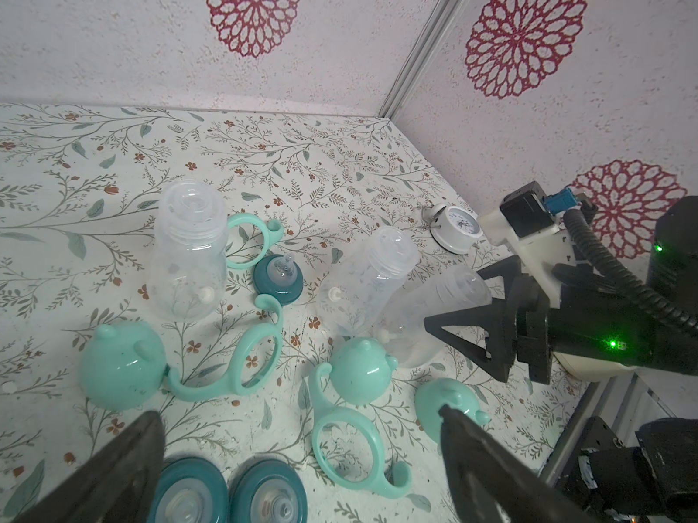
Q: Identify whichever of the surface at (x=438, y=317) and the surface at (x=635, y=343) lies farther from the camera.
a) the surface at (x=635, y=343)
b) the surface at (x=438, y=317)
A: b)
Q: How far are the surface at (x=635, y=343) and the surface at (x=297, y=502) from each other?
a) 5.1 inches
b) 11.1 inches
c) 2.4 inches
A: b)
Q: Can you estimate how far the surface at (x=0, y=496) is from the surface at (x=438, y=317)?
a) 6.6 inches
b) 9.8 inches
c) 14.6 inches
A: c)
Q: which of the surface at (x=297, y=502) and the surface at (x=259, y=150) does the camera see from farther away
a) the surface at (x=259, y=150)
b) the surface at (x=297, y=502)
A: a)
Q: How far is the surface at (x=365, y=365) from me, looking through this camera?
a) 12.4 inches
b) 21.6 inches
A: a)
